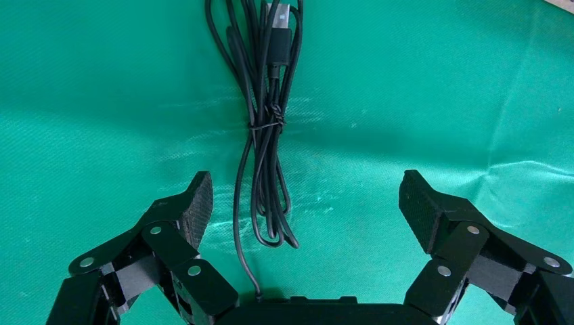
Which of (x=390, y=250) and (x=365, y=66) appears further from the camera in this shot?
(x=390, y=250)

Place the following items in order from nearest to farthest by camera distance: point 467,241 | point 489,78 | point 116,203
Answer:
point 467,241 < point 116,203 < point 489,78

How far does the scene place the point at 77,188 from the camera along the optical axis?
0.156 m

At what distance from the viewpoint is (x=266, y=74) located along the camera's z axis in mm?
158

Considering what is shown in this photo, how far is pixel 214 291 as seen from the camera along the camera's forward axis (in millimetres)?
74

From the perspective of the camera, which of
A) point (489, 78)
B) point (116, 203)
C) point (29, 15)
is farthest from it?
point (489, 78)

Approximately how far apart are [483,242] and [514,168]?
7.28 inches

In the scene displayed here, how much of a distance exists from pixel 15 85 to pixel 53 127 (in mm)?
23

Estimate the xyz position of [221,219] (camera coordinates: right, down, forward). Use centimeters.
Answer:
(-4.2, 3.3, 18.1)

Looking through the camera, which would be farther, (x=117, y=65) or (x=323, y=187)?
(x=323, y=187)

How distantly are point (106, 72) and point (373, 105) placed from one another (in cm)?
15.1

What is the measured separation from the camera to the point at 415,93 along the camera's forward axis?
0.193 metres

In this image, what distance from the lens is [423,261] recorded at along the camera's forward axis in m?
0.235

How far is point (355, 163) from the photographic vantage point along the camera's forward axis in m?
0.195

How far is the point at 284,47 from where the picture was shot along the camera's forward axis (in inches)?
5.93

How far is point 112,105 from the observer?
150 millimetres

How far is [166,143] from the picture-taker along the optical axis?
162mm

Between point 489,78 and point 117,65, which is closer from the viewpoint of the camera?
point 117,65

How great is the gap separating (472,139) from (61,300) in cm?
24.4

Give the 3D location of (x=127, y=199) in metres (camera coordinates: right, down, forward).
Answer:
(-0.090, 0.019, 0.164)

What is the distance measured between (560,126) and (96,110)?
326 millimetres

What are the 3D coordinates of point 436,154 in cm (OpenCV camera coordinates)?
(10.6, -0.8, 21.0)

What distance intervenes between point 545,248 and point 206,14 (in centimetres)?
33.9
